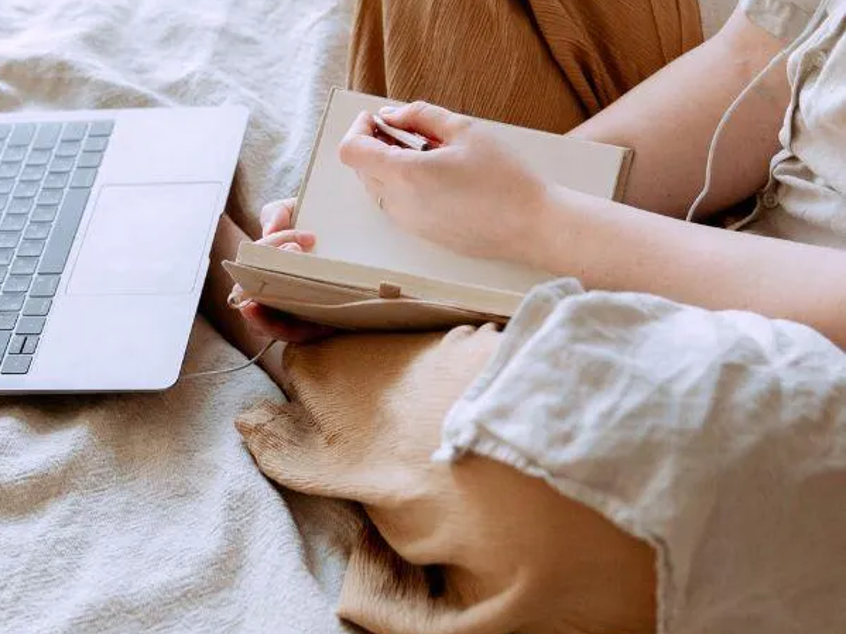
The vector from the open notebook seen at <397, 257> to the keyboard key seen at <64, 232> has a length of 248 mm.
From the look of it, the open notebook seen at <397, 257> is 1108 mm from the camera.
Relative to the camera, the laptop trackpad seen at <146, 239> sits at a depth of 1220 mm.
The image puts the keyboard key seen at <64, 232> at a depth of 1232 mm.
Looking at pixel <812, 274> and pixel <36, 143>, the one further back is pixel <36, 143>.
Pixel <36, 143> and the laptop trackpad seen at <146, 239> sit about 136 mm from each other.
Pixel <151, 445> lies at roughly 1151 mm from the camera.
